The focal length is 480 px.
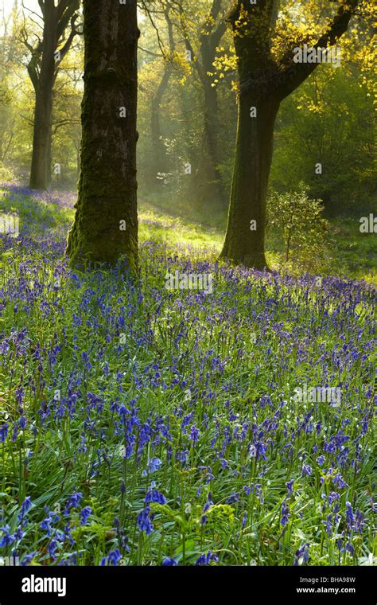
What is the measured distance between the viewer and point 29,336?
14.3 feet

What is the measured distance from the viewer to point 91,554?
7.26 feet

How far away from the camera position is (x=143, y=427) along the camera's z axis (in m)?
2.47

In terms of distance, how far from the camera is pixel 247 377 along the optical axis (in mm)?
4535

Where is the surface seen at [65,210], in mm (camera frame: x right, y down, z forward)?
(-4352, -3254, 16969)

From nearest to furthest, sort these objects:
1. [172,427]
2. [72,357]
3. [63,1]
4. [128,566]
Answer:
[128,566]
[172,427]
[72,357]
[63,1]

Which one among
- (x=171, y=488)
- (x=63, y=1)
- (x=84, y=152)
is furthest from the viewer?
(x=63, y=1)

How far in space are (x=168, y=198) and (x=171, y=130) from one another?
1169cm

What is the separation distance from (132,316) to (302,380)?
6.46ft

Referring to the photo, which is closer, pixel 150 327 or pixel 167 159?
pixel 150 327

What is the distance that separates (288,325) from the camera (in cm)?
545

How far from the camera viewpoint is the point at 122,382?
146 inches

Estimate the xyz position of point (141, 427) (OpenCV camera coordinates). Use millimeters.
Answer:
(-249, 659, 2520)

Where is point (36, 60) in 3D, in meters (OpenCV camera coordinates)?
(-7.73, -12.30, 24.33)

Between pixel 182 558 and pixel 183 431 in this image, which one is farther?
pixel 183 431

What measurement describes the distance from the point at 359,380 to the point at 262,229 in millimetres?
7692

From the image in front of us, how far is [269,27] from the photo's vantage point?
35.9ft

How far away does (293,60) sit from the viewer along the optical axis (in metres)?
10.9

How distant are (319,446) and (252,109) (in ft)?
31.8

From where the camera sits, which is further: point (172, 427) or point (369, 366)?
point (369, 366)

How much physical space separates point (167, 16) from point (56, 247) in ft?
34.1

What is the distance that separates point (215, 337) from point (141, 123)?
51.8 metres

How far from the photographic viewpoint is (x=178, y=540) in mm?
2285
